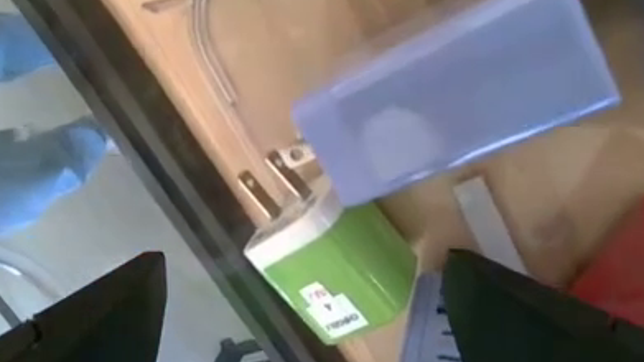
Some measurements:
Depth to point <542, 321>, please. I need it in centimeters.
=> Close to 7.9 cm.
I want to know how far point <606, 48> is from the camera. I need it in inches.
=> Maybe 5.3 in.
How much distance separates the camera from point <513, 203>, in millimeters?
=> Somewhere near 158 mm.
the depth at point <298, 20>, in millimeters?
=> Estimated at 151 mm.
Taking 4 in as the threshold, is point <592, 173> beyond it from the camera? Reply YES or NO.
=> YES
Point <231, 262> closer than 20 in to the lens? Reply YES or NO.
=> YES
